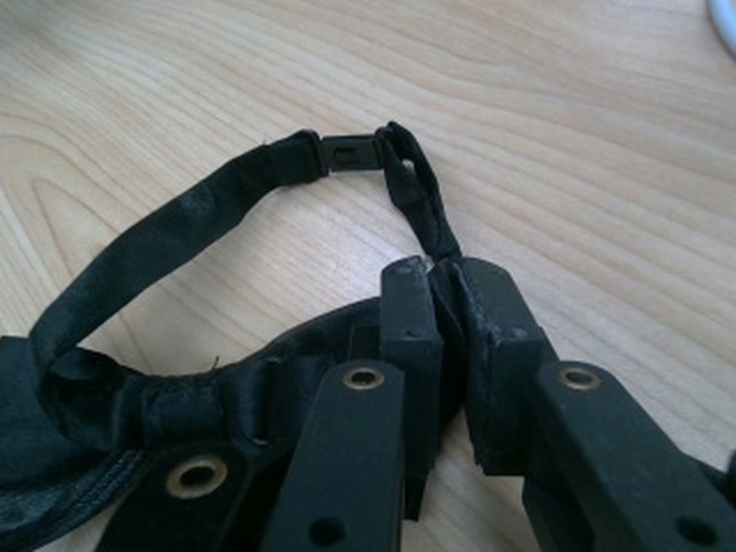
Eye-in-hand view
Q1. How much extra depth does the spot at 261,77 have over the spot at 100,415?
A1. The spot at 261,77 sits 9.1 centimeters further back.

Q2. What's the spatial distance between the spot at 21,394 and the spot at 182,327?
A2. 3.8 centimeters or so.

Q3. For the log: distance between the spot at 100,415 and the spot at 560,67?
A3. 15.5 centimeters

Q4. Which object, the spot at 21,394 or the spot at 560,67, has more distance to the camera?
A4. The farther one is the spot at 560,67.

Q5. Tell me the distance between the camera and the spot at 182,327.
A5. 13.2 centimeters.

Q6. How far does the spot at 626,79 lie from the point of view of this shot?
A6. That's 14.5 centimeters.

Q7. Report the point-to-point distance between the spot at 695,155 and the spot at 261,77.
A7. Just about 14.5 centimeters.

